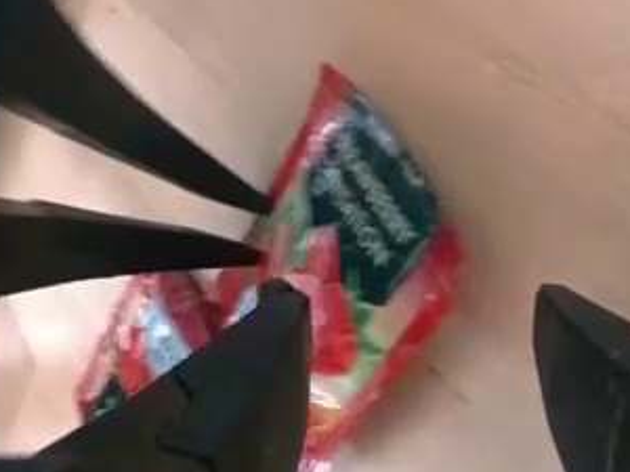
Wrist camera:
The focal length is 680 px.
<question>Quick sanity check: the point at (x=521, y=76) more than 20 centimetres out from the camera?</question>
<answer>No</answer>
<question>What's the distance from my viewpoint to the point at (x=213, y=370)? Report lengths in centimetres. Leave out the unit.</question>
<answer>7.2</answer>
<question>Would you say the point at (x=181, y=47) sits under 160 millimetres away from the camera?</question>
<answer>No</answer>
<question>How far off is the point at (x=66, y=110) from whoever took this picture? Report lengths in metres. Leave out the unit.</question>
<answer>0.143</answer>
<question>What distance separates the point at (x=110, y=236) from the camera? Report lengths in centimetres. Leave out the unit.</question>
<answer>15.2</answer>
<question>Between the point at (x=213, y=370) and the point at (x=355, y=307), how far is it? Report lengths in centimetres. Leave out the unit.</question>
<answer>7.6</answer>
